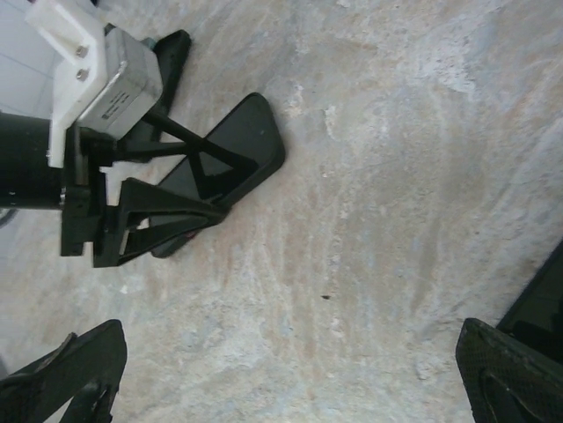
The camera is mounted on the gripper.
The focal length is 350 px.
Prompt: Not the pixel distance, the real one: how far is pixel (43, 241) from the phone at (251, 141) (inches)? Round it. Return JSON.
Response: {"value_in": 17}

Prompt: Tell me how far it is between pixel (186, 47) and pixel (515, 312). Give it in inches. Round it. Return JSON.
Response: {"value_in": 15}

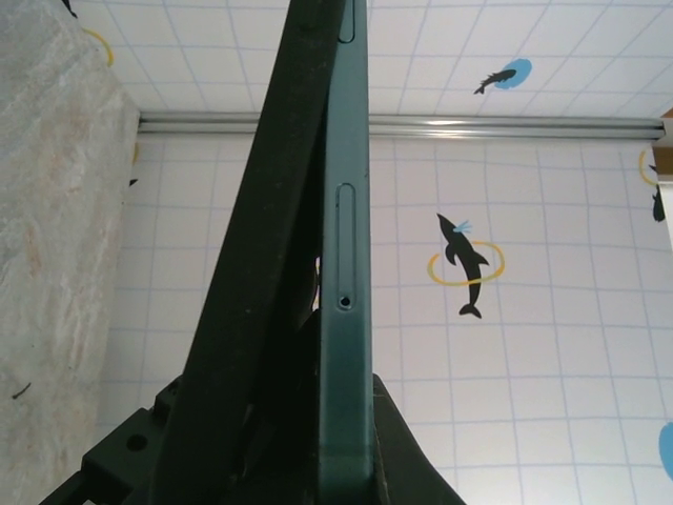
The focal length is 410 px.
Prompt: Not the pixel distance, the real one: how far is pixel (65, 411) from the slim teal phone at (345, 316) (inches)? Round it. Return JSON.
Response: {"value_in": 22}

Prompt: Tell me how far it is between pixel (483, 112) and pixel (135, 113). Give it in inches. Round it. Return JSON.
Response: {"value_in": 24}

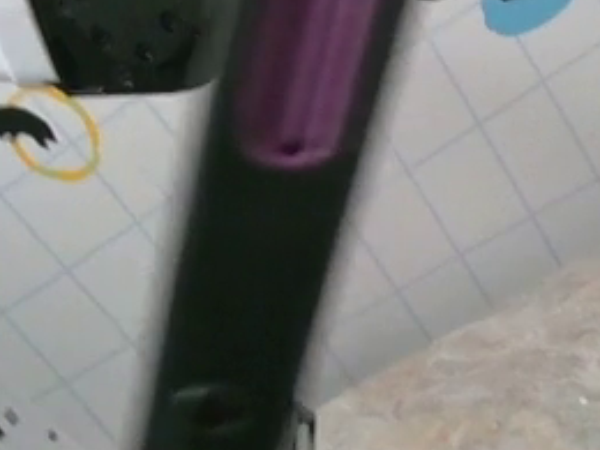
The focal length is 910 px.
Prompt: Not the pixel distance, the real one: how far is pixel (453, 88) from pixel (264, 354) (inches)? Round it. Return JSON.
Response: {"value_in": 27}

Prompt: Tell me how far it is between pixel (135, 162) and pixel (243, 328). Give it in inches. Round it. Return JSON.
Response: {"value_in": 28}

